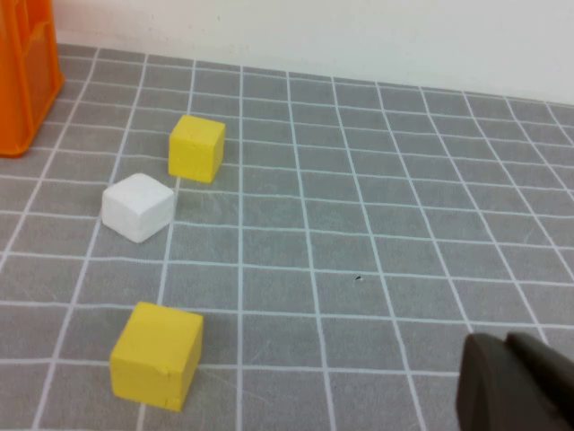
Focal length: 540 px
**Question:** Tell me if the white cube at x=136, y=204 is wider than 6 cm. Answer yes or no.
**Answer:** No.

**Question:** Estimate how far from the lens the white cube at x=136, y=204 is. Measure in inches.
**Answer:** I'd estimate 13.9 in.

